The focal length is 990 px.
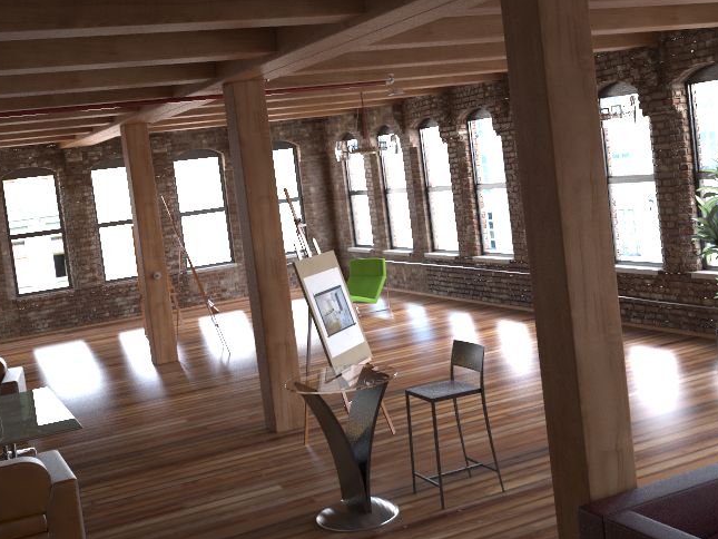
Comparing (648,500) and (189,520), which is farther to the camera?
(189,520)

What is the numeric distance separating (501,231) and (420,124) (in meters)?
2.58

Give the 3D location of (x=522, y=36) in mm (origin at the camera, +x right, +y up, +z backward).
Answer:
(762, 1085, -4549)

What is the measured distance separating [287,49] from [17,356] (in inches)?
377

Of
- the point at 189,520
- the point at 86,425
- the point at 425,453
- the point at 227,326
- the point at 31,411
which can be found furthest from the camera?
the point at 227,326

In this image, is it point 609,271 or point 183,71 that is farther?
point 183,71

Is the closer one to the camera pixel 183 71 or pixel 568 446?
pixel 568 446

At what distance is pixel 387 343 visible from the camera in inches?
483

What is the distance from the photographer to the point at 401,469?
7.31 meters

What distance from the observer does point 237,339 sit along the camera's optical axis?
1394cm

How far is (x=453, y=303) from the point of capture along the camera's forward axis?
14799 mm

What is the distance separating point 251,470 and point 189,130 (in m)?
10.9

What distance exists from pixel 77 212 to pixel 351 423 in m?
11.5

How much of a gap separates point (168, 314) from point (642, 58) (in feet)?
21.6

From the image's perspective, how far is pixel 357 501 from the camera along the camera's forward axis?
20.9ft

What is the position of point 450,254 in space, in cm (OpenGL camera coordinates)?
(141, 23, -1520)

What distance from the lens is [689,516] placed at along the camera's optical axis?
182 inches

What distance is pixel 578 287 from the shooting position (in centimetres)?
458

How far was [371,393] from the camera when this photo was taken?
6407mm

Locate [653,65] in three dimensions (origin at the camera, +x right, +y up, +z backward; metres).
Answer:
(3.11, 2.16, -10.33)

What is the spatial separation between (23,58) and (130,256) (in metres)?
11.4

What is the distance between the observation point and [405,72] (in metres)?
10.7

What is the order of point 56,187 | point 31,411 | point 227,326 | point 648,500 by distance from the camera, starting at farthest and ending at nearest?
point 56,187 > point 227,326 > point 31,411 > point 648,500
